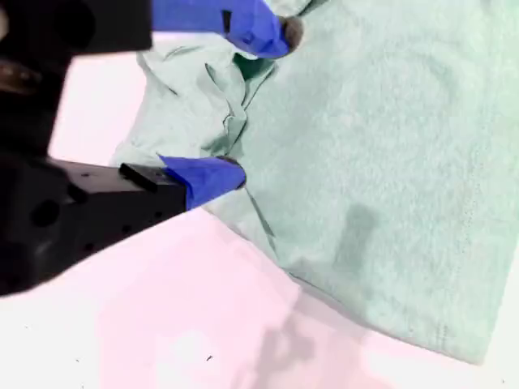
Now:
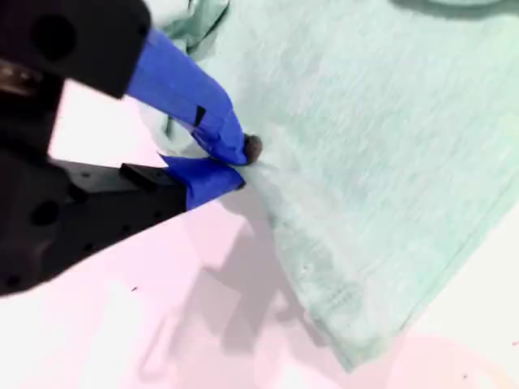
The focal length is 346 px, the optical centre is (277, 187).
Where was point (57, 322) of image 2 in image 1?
[132, 366]
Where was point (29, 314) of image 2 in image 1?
[103, 364]
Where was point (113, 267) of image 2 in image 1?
[174, 307]
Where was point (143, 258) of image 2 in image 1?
[201, 295]
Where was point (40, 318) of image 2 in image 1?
[115, 365]
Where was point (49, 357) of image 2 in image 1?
out of view
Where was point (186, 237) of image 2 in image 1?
[236, 270]
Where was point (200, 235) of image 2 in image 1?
[248, 266]
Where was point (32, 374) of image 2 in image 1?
out of view
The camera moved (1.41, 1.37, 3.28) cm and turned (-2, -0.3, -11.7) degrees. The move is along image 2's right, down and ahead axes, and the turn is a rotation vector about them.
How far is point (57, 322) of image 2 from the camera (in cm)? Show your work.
Match in image 1: (132, 366)
Lens distortion: too large to triangulate
Depth ≈ 24.1 cm
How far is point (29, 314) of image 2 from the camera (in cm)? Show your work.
Match in image 1: (103, 364)
Lens distortion: too large to triangulate
Depth ≈ 26.2 cm
